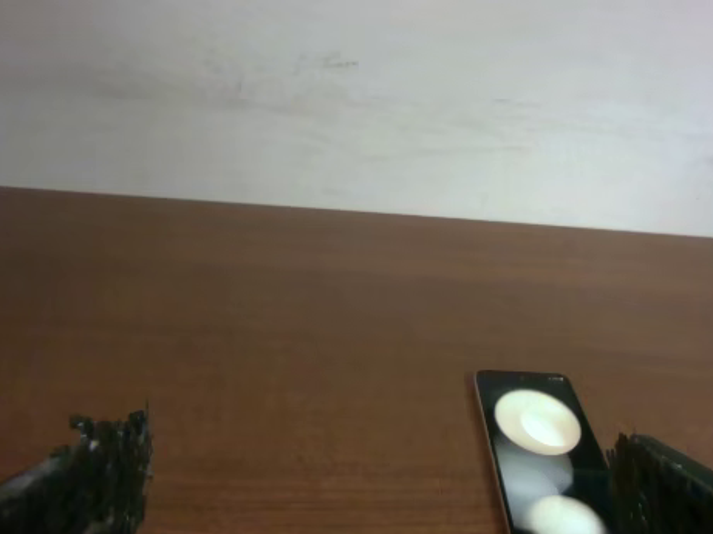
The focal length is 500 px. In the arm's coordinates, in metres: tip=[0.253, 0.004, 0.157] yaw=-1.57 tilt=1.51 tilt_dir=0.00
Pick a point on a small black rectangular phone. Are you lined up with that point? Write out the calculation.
Small black rectangular phone: pixel (583, 482)
Spot straight below the gripper: below the picture
Offset right in the picture ≈ 0.127 m
Offset up in the picture ≈ 0.135 m
Picture right, in the arm's axes = (cos(yaw), sin(yaw)) = (cos(-1.57), sin(-1.57)) = (0.001, -1.000)
Picture up, in the arm's axes = (-sin(yaw), cos(yaw)) = (1.000, 0.001)
Move = offset right × picture right + offset up × picture up = 0.127 × (0.001, -1.000) + 0.135 × (1.000, 0.001) = (0.135, -0.127) m
Goal = tip + move = (0.253, 0.004) + (0.135, -0.127) = (0.388, -0.123) m
Length of the move = √(0.135² + (-0.127)²) = 0.185 m
Lined up (within 0.02 m)? 0.185 ≥ 0.02, so no
